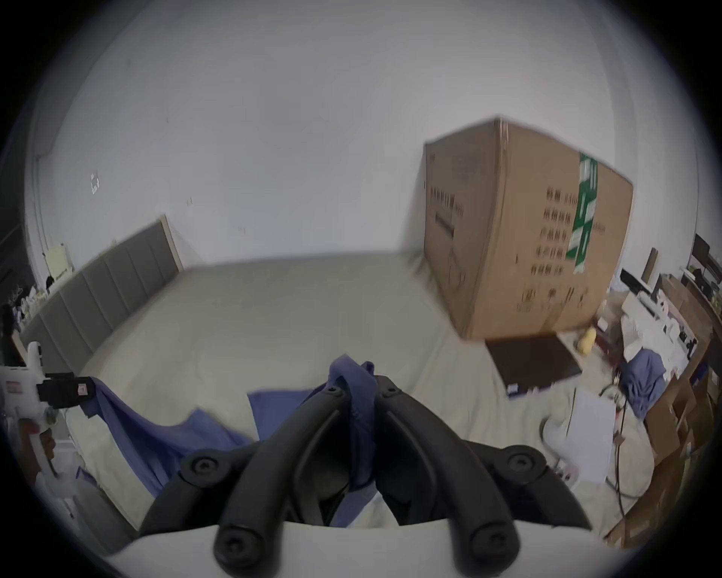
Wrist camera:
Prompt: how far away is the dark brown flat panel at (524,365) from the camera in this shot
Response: ~40.3 centimetres

